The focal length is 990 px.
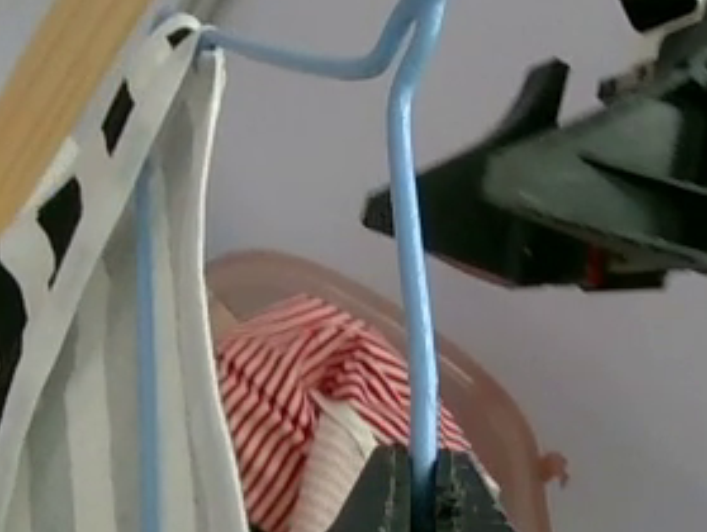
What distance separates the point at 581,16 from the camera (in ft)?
2.841

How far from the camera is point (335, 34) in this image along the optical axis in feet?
3.249

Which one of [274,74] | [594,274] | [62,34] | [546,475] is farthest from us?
[274,74]

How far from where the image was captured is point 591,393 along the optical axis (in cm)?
88.0

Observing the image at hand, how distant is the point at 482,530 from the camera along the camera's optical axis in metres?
0.106

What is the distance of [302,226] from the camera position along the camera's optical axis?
1.027 metres

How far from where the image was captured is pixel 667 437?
2.780 feet

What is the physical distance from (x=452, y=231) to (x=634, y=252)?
0.098 m

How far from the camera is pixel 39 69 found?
61.2 cm

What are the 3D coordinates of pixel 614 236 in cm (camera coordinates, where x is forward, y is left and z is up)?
(31.3, -8.4, 0.9)

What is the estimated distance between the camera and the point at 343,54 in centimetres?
98.7

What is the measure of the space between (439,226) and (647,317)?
50.5 centimetres

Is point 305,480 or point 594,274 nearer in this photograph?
point 594,274

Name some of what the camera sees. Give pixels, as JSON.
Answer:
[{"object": "blue hanger wire", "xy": [416, 239]}]

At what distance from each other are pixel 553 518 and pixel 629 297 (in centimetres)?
22.2

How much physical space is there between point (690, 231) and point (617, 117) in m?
0.045

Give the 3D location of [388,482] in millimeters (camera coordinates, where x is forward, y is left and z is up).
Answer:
(125, -5, -28)

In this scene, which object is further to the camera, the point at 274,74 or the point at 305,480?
the point at 274,74
